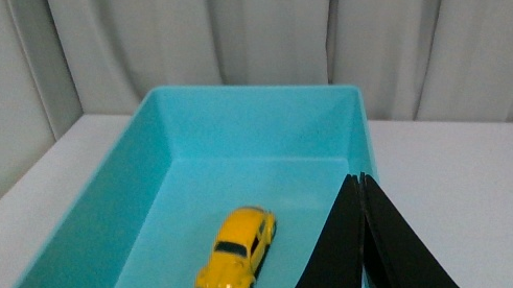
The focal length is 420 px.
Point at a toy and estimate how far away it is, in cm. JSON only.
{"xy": [224, 284], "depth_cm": 32.9}
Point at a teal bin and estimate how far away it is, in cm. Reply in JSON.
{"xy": [203, 151], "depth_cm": 51.2}
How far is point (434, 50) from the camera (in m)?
0.53
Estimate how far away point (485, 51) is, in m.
0.52
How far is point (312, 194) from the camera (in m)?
0.46
